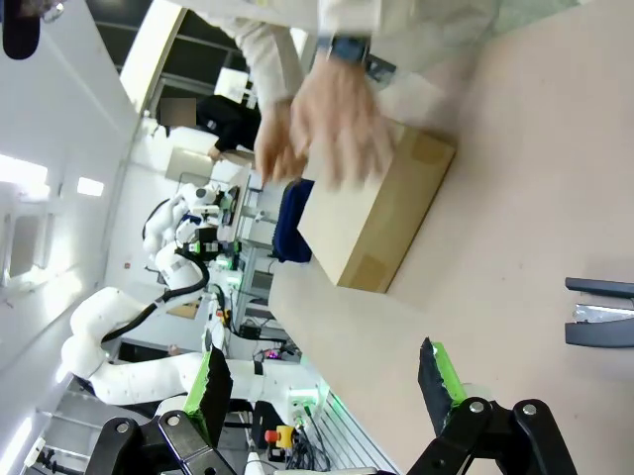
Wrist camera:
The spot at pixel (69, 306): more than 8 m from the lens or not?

No.

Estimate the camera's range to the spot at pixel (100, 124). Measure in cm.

The spot at pixel (100, 124) sits about 359.3 cm away.

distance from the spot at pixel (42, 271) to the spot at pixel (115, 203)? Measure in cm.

~282.5 cm

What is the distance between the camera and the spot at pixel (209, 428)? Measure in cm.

Roughly 11.9 cm from the viewpoint.

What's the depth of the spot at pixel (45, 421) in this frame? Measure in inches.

The camera is 102.7 in from the spot at pixel (45, 421).

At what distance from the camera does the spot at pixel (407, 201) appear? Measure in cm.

It's 47.1 cm away.

